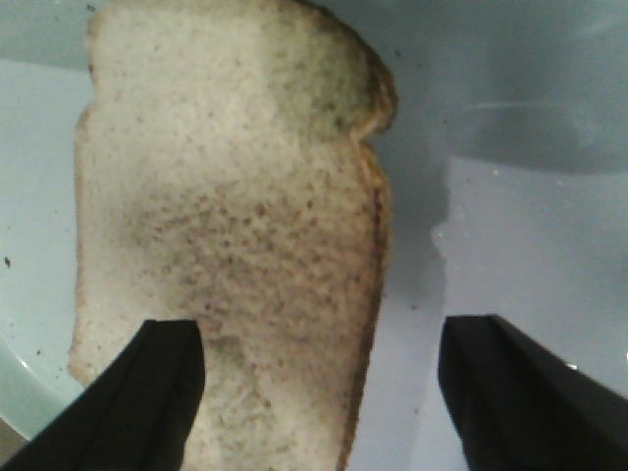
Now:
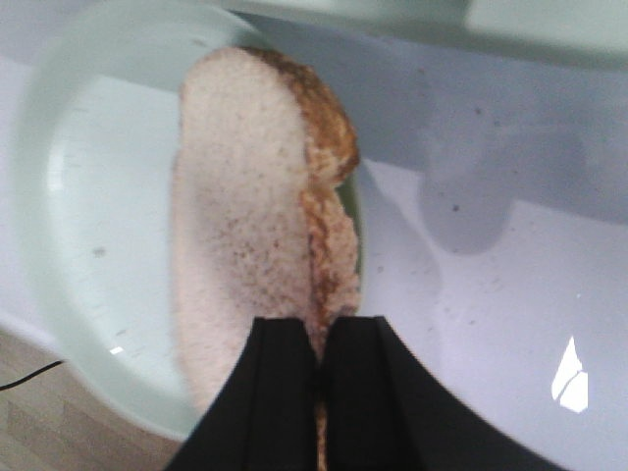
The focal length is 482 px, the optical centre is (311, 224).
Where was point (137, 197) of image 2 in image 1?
[42, 194]
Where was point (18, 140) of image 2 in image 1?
out of view
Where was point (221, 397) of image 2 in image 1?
on the gripper
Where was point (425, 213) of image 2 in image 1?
hidden
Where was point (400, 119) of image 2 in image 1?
hidden
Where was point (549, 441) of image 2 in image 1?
hidden
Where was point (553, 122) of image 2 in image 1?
[481, 60]
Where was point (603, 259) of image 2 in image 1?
[551, 215]
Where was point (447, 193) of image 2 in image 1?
hidden
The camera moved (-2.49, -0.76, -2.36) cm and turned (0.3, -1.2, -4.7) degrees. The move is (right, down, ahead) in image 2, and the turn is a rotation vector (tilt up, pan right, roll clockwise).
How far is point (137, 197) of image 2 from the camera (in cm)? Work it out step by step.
Same point in image 1: (42, 194)
Lens distortion: small
Without the rotation = (42, 194) rotated by (-0.3, 1.2, 4.7) degrees = (58, 176)
Shift in x = 58 - 137 = -79 px
Pixels from centre = 58 - 311 = -253 px
Depth = (focal length * move right - pixels from centre * move ahead) / shift = (482 * (-2.49) - (-253) * (-2.36)) / (-79) = (-1200.18 - 597.08) / (-79) = -1797.26 / (-79) = 22.8 cm
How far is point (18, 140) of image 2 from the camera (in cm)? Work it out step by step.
Same point in image 1: out of view, so can't triangulate
Depth ~ 23.4 cm
